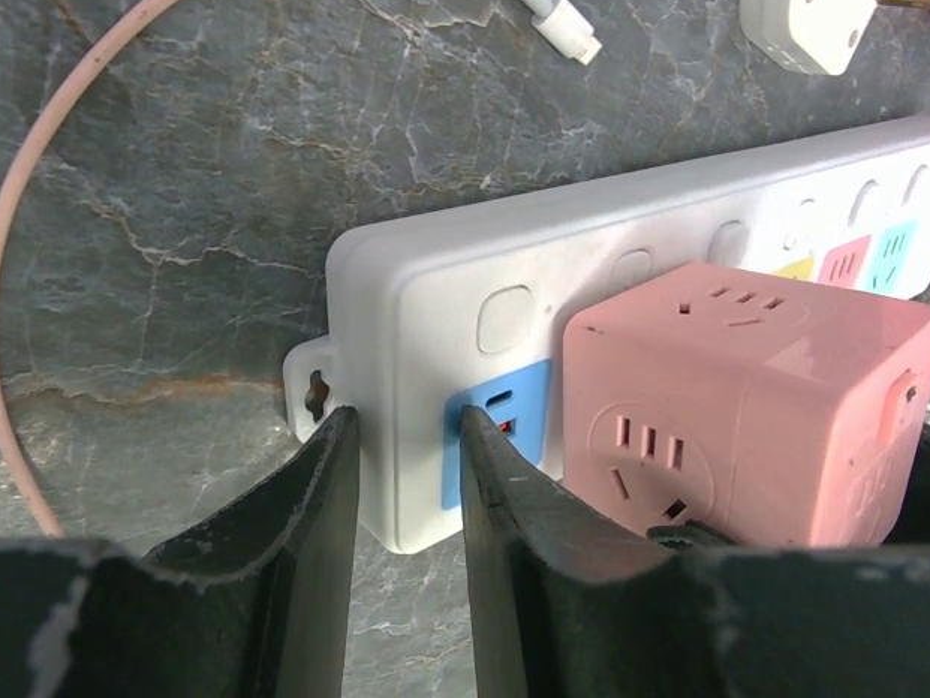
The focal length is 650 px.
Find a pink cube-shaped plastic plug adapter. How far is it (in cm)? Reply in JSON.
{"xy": [752, 376], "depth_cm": 11.6}
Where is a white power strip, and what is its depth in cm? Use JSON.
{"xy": [460, 285], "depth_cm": 13.0}
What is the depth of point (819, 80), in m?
0.23
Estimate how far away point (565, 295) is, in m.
0.15
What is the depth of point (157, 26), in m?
0.11
